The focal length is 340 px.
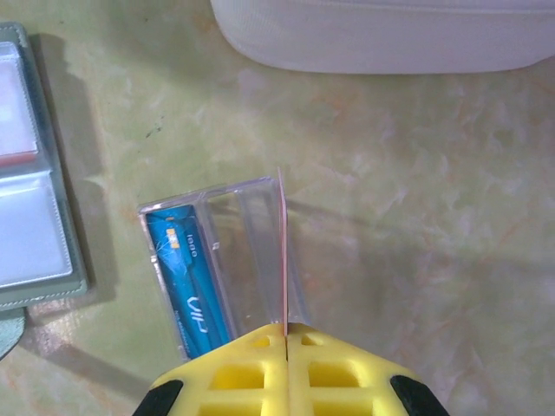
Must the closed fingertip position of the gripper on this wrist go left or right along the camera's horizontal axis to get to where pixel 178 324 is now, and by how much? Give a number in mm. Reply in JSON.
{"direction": "left", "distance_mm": 64}

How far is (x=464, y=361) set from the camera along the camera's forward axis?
0.760 ft

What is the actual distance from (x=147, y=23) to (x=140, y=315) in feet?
0.58

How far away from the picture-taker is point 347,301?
22.1 centimetres

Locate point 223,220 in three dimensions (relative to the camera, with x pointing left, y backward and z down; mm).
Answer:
(35, -210, 7)

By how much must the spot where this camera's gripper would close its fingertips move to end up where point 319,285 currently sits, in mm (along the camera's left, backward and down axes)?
(-24, -126, 13)

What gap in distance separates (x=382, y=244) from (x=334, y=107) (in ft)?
0.31

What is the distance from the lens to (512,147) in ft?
0.72

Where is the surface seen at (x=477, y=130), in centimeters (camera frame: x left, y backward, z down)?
(-12.8, -21.7, -5.1)

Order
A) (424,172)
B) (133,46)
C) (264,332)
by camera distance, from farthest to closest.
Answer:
(424,172)
(133,46)
(264,332)

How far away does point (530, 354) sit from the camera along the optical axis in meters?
0.23

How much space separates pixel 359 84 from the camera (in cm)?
20.9

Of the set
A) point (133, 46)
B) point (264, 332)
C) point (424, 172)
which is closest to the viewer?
point (264, 332)

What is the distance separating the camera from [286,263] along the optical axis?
21.6 cm

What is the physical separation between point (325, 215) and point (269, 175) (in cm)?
4.4

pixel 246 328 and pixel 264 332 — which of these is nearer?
pixel 264 332

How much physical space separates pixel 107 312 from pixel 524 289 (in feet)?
0.91

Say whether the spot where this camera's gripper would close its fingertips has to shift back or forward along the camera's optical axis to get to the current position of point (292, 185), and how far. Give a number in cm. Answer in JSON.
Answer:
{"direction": "forward", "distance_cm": 11.8}

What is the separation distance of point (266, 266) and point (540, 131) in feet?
0.66

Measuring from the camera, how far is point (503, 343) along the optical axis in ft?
0.76

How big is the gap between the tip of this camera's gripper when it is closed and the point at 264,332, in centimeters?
1.2

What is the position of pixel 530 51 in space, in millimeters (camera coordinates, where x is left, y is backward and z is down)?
(-150, -200, -94)

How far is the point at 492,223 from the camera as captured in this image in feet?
0.73

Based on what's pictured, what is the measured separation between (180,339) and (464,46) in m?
0.24

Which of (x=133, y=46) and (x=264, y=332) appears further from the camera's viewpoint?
(x=133, y=46)

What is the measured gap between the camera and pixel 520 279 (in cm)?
22.9
